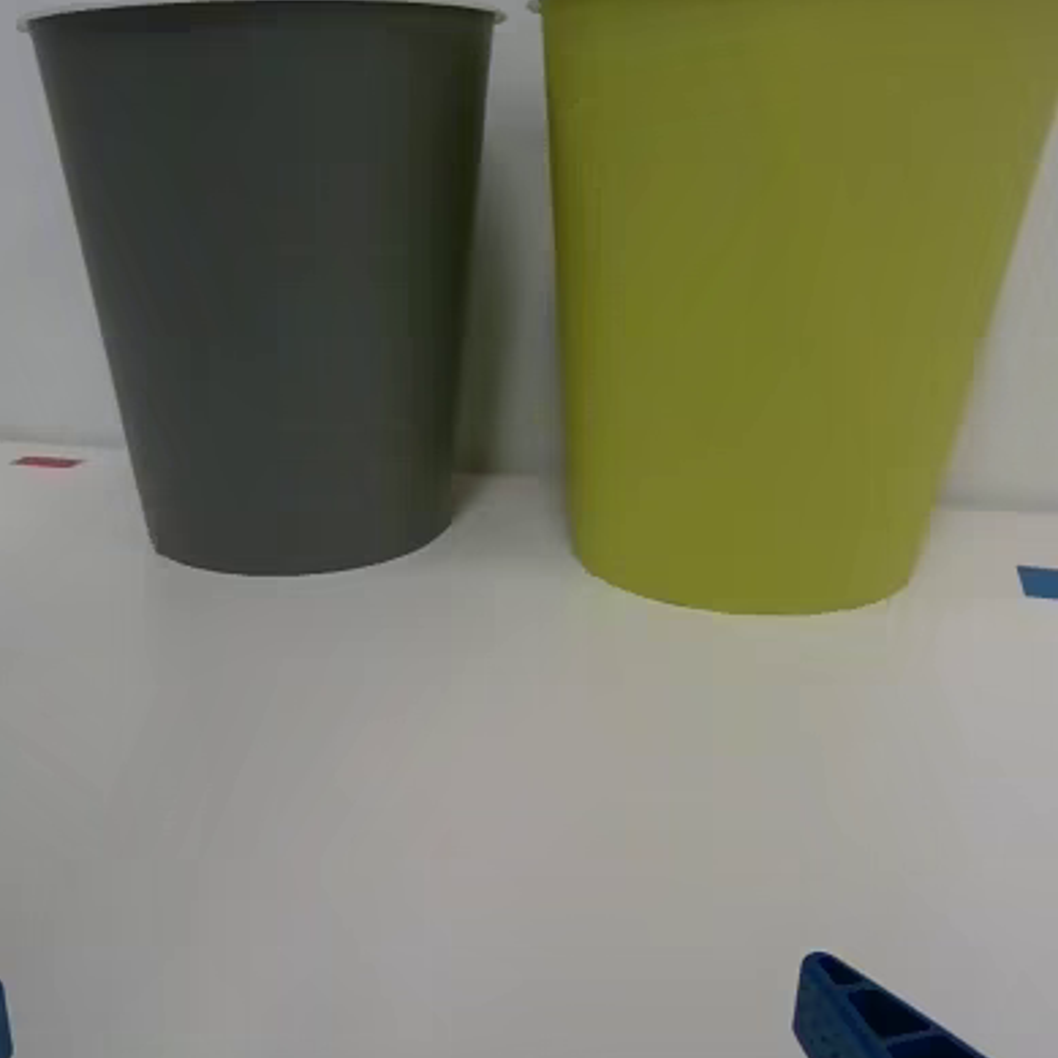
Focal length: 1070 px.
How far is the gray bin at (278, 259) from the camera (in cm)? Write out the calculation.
Real span ≈ 22.9 cm
Edges: (261, 1), (261, 572)
Span in pixels = 572 - 1 = 571 px
Distance = focal length × real span / span in pixels = 1070 × 22.9 / 571 = 42.9 cm
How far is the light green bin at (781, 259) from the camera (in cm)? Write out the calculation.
Real span ≈ 16.8 cm
Edges: (558, 289), (998, 278)
Span in pixels = √((998 - 558)² + (289 - 278)²) = 440 px
Distance = focal length × real span / span in pixels = 1070 × 16.8 / 440 = 40.9 cm
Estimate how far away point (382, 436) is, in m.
0.485
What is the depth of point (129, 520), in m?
0.582
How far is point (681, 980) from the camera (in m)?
0.258
